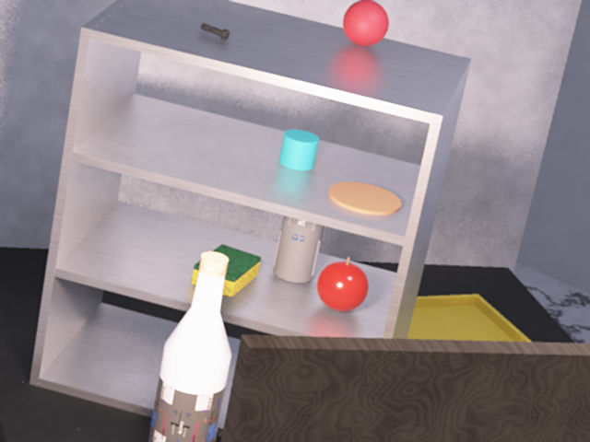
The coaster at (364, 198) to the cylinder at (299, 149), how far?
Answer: about 0.11 m
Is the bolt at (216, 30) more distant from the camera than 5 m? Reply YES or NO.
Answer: NO
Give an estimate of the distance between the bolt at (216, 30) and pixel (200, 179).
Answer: about 0.18 m
